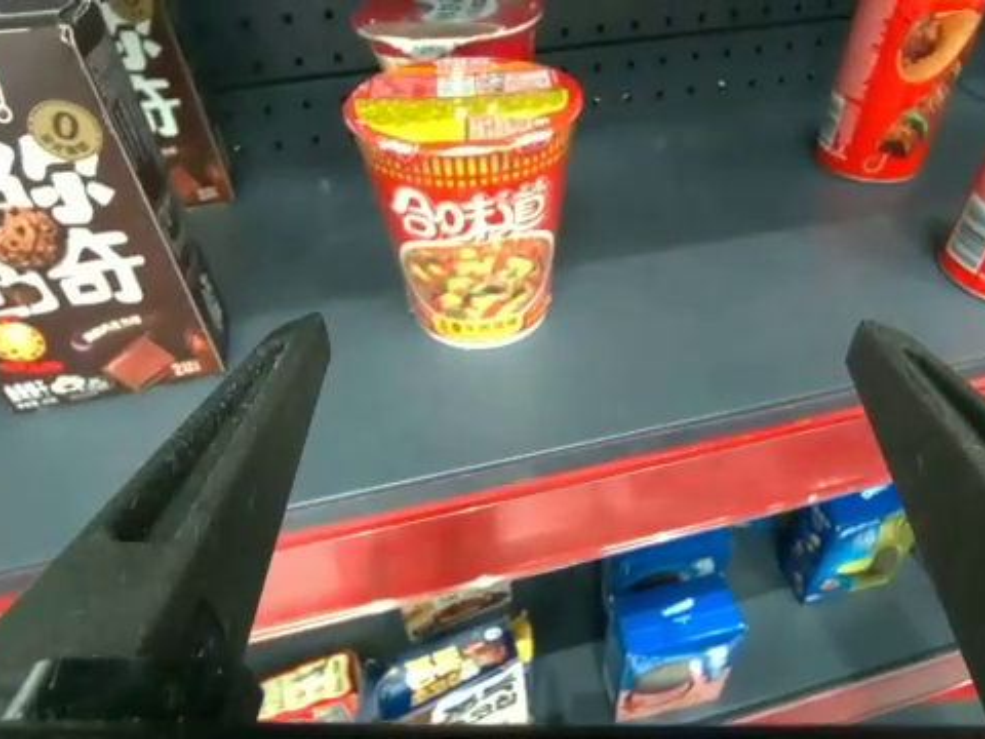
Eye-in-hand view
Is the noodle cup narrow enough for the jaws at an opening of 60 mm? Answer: no
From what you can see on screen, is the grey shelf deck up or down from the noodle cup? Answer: down
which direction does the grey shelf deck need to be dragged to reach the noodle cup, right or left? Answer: left
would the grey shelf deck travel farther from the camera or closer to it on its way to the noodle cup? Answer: closer
